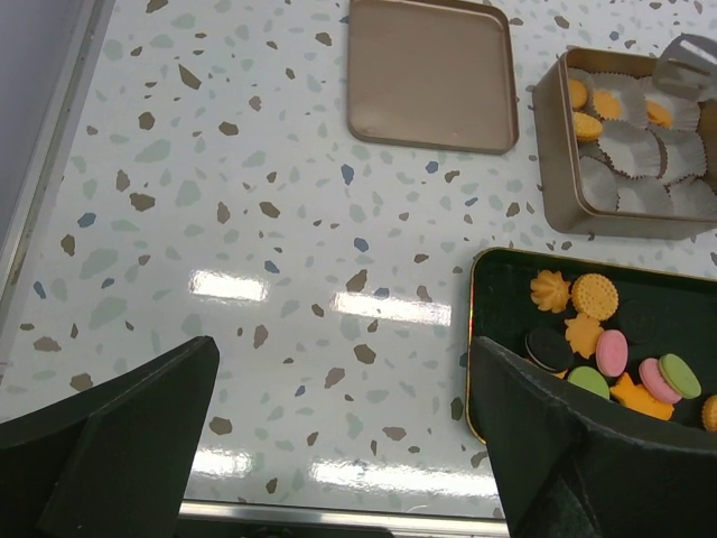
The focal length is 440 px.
Q: In this picture, the dark round at x=549, y=348 is left of the gripper or right?
A: right
Q: how far ahead along the gripper direction is the dark round at x=549, y=348
No need to be exact.
A: 131 mm
Q: Please report the distance between the fingertips and the orange cookie at x=584, y=331. No need to be exact.
A: 346 mm
